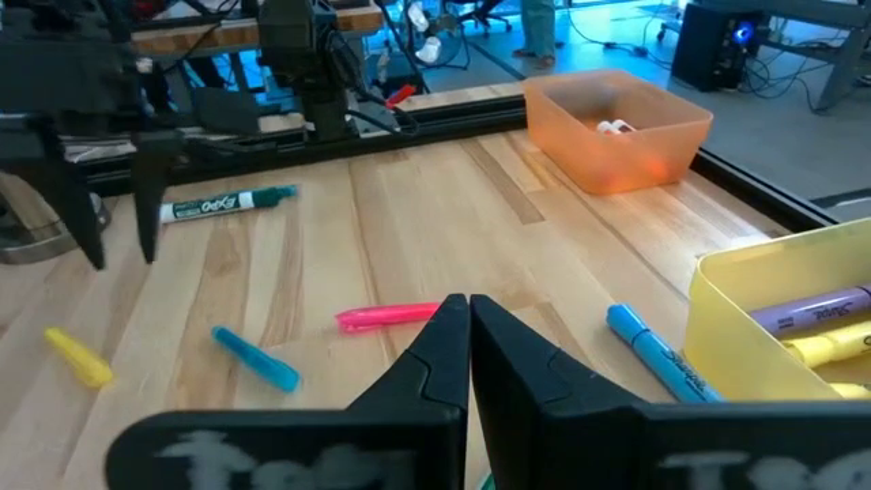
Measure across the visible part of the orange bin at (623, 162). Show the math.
Physical span ≈ 18.3 cm
Edge pixels: (532, 140), (712, 119)
Span in pixels = √((712 − 532)² + (140 − 119)²) = 181 px
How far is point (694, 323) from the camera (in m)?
0.255
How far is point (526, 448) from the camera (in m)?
0.066
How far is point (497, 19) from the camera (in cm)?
405.3
